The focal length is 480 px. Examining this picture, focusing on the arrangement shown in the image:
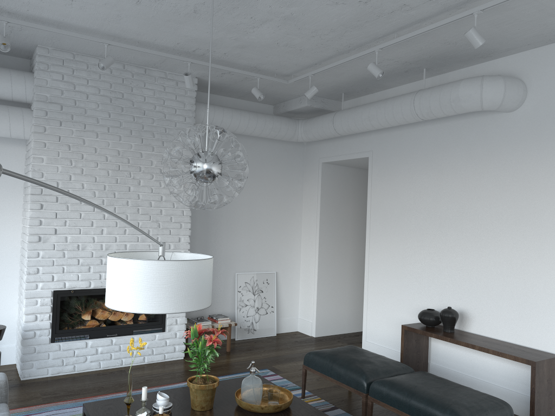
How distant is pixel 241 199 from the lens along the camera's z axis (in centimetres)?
651

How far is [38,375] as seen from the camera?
15.3ft

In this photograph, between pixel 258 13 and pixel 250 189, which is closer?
pixel 258 13

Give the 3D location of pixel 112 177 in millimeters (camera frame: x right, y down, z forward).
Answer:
(-1725, -320, 5023)

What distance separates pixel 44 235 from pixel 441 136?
413 centimetres

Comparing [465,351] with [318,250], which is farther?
[318,250]

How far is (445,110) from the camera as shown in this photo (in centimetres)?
455

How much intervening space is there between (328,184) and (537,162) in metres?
3.06

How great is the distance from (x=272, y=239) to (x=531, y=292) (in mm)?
3478

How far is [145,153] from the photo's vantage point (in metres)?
5.21

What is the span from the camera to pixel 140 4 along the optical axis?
12.0ft

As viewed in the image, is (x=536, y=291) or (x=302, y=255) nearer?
(x=536, y=291)

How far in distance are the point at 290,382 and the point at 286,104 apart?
3563mm

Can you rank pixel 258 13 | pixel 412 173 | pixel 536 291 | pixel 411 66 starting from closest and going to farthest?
pixel 258 13
pixel 536 291
pixel 411 66
pixel 412 173

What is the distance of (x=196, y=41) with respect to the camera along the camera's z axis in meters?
4.40

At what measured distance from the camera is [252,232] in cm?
660

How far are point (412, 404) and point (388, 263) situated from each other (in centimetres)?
241

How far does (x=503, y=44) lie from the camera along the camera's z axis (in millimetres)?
4162

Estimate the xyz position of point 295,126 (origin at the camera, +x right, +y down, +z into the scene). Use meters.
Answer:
(0.24, -1.09, 6.40)

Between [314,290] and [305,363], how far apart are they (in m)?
2.43

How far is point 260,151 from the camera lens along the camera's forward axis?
6.67m

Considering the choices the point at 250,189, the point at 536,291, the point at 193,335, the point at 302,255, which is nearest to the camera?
the point at 193,335

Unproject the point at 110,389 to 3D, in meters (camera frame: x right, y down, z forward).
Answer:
(-1.54, 1.68, 4.43)
